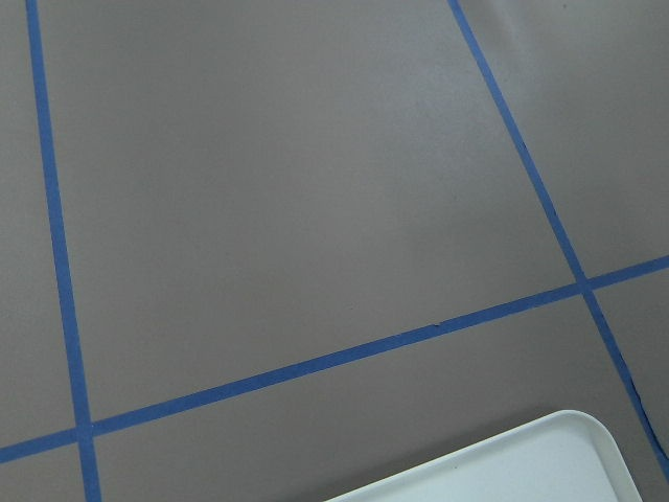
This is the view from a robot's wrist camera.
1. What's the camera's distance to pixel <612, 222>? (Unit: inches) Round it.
17 inches
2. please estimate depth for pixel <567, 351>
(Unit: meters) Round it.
0.39 meters
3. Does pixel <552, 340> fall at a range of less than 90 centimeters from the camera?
yes
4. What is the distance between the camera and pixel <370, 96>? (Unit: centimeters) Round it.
45 centimeters
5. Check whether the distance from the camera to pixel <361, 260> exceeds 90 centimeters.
no
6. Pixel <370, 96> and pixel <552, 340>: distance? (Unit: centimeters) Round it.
26 centimeters
